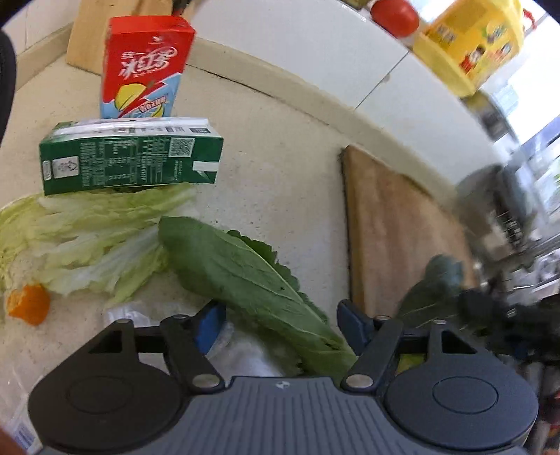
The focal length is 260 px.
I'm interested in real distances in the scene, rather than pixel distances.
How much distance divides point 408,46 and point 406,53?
31 mm

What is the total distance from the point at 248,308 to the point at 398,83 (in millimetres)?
349

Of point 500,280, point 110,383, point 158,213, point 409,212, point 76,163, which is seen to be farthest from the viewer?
point 500,280

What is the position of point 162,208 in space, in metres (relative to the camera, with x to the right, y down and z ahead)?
(-0.082, -0.023, 0.163)

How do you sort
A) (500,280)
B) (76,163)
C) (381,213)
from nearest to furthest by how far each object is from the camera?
(76,163), (381,213), (500,280)

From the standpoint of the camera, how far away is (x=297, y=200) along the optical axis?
25.2 centimetres

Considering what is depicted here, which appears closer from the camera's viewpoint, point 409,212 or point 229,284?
point 229,284

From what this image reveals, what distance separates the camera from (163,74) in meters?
0.155

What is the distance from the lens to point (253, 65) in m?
0.281

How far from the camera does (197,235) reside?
0.480ft

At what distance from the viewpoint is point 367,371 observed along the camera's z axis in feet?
0.205

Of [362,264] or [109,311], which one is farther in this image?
[362,264]

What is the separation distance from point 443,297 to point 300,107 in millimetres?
305

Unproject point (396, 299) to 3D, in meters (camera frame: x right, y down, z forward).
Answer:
(0.107, 0.055, 0.225)

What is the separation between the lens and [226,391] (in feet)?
0.181

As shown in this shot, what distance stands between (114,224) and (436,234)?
0.375m

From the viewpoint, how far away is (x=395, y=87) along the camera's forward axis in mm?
293

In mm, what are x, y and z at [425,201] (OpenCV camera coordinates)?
(215, -60, 348)

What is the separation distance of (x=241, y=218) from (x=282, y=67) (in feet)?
0.758

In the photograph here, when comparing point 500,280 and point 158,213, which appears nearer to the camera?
point 158,213

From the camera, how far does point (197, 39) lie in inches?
9.72

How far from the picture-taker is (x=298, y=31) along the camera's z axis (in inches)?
9.68

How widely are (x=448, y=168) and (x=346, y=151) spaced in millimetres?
244
